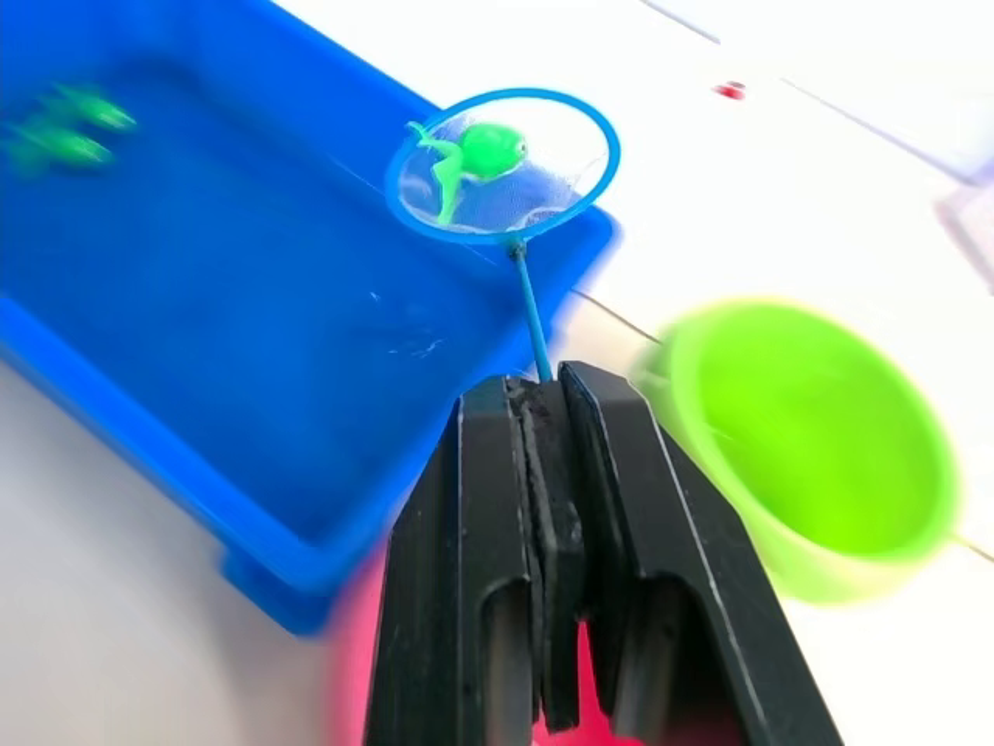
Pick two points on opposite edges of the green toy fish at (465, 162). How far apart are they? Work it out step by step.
Actual size ≈ 3.1 cm
Endpoints: (433, 172), (526, 145)
Size in the image = √((526 − 433)² + (172 − 145)²) = 97 px
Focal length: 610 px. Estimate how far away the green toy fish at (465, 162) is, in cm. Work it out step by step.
Depth = focal length × actual size / size in the image = 610 × 3.1 / 97 = 19.5 cm
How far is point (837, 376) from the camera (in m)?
0.249
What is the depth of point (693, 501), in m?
0.062
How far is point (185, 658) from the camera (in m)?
0.197
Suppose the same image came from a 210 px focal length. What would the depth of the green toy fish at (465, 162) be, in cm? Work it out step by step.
Depth = focal length × actual size / size in the image = 210 × 3.1 / 97 = 6.7 cm
